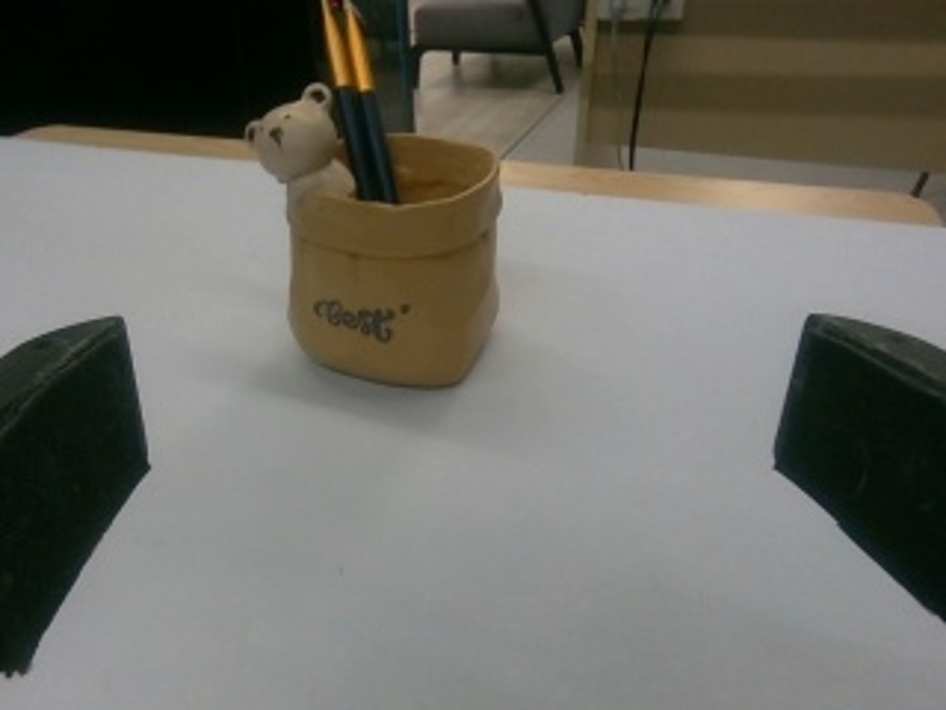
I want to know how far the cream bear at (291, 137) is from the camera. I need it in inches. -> It's 8.1 inches away.
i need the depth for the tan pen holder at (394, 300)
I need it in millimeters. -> Approximately 225 millimeters.
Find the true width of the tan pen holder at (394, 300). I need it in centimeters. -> Looks like 7.2 centimeters.
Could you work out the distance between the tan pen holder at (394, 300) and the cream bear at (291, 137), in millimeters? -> I'd say 63 millimeters.
